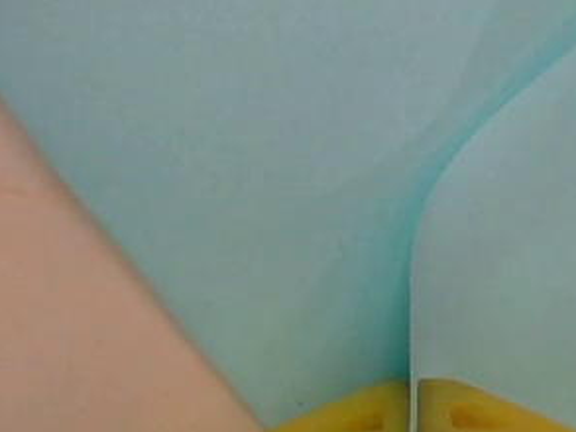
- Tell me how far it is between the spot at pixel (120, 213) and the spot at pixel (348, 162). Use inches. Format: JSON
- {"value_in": 1.1}
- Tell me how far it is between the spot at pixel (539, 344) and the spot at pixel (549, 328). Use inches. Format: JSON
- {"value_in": 0.1}
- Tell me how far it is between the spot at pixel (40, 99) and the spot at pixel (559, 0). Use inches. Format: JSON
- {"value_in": 2.6}
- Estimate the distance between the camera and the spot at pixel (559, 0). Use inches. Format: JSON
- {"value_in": 3.9}
